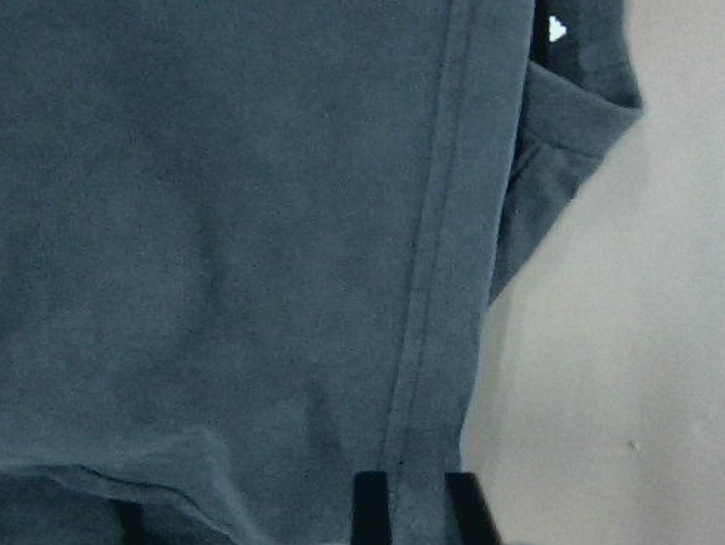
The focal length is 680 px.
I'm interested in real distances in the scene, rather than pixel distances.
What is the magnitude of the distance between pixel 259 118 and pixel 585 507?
15.1 cm

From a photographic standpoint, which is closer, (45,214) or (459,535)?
(459,535)

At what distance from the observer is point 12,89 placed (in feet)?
0.58

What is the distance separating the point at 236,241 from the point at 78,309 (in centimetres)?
4.4

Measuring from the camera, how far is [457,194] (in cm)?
17.3

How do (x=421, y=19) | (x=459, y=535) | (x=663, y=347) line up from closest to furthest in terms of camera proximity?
(x=459, y=535) → (x=421, y=19) → (x=663, y=347)

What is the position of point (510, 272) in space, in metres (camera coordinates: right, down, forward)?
(0.042, 0.000, 0.196)

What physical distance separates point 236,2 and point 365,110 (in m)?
0.04

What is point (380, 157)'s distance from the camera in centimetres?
17.6

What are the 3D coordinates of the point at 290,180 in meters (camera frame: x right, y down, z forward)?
(-0.019, -0.024, 0.177)

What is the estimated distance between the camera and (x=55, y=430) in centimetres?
17.4

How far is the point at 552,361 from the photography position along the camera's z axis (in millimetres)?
210

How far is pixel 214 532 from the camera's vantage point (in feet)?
0.65

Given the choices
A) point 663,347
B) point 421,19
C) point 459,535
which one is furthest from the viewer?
point 663,347

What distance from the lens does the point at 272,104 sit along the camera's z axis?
176 millimetres

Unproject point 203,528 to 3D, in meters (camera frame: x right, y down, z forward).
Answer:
(-0.046, 0.074, 0.198)

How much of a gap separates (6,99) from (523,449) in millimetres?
177

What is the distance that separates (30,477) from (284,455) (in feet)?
0.26

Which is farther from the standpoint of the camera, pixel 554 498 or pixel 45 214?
pixel 554 498

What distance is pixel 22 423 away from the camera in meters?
0.17

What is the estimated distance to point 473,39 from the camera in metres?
0.17

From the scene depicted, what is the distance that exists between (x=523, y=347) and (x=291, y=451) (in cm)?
7.8
